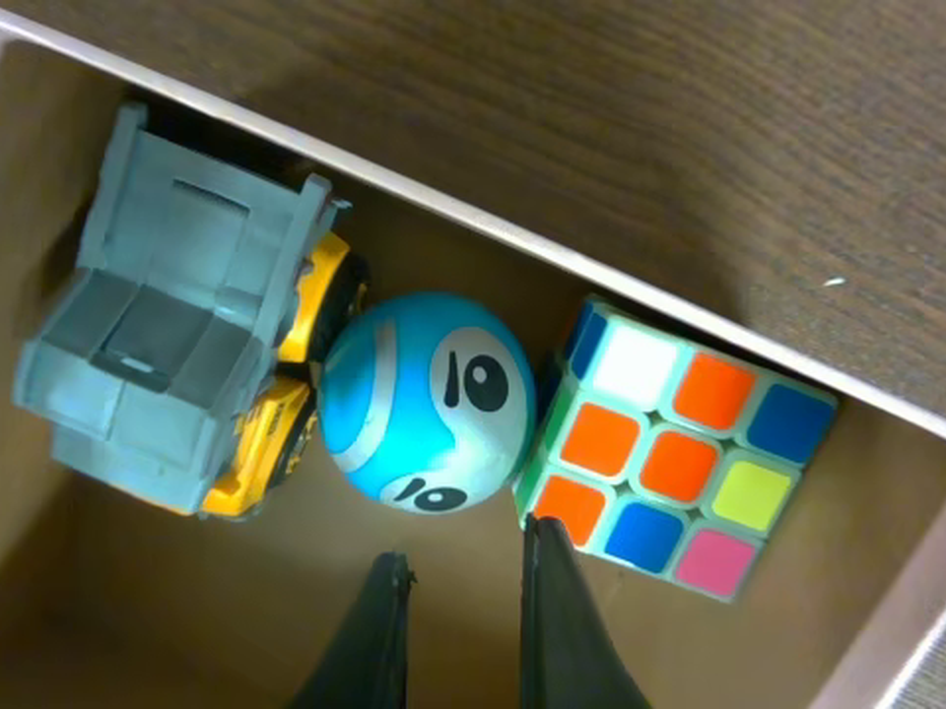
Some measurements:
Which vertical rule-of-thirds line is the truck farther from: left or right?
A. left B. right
B. right
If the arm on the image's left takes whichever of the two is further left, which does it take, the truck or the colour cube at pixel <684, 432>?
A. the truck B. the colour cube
A. the truck
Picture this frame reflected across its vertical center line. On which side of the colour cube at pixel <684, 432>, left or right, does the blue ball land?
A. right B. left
A. right
